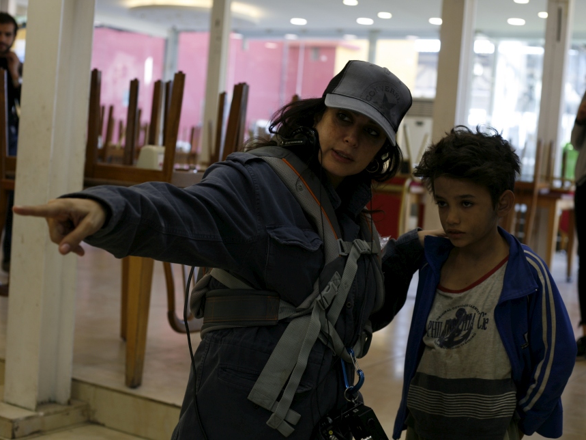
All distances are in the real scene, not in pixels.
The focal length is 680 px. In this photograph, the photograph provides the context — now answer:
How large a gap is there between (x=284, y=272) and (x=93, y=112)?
1.82 metres

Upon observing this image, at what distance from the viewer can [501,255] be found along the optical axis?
4.51 ft

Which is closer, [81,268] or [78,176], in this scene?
[78,176]

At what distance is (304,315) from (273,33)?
1178cm

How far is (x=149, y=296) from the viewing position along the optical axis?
2293 mm

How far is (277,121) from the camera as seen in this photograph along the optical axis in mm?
1259

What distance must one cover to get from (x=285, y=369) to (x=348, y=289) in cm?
16

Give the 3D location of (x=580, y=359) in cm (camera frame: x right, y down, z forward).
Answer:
(126, 61, 296)

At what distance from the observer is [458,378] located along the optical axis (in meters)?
1.33

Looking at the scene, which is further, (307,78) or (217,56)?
(307,78)

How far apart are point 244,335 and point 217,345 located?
5 cm

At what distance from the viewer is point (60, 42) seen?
78.8 inches

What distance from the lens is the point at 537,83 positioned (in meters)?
9.98

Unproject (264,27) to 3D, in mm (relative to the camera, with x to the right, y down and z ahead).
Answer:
(-503, -3372, 11911)

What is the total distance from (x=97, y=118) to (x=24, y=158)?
654 mm

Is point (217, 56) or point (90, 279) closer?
point (90, 279)

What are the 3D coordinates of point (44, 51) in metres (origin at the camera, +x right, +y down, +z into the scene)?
(-0.73, -0.50, 2.01)

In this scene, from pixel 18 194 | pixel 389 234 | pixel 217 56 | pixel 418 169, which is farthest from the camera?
pixel 217 56

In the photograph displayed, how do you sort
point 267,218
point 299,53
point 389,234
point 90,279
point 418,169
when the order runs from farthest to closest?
point 299,53 → point 389,234 → point 90,279 → point 418,169 → point 267,218

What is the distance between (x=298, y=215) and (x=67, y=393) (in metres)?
1.47

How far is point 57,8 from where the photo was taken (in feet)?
6.52

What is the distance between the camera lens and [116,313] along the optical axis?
328 centimetres

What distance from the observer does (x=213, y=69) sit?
743cm
